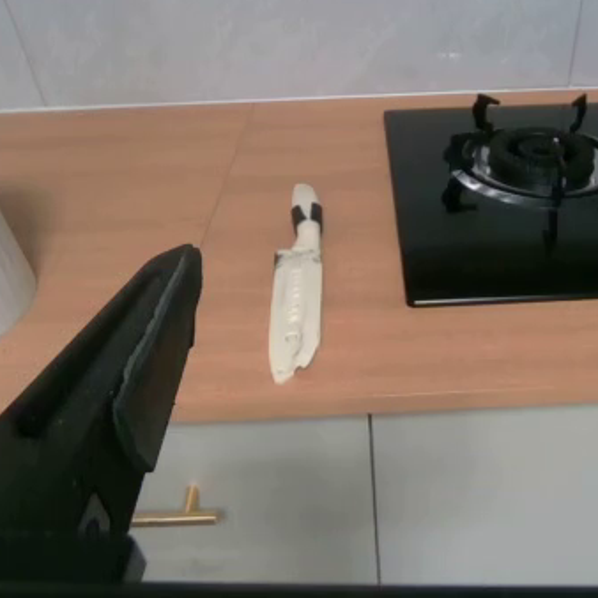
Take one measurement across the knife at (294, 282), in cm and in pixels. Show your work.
Physical span: about 4.2 cm
Edge pixels: (272, 282), (320, 283)
Span in pixels = sqrt((320 - 272)^2 + (283 - 282)^2) = 48 px
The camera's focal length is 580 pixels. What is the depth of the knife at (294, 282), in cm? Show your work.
Depth = focal length * physical span / span in pixels = 580 * 4.2 / 48 = 50.8 cm
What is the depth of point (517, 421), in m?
0.46
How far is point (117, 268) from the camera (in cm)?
52.6
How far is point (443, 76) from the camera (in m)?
0.89
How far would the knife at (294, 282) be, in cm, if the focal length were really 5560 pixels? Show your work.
Depth = focal length * physical span / span in pixels = 5560 * 4.2 / 48 = 486.5 cm
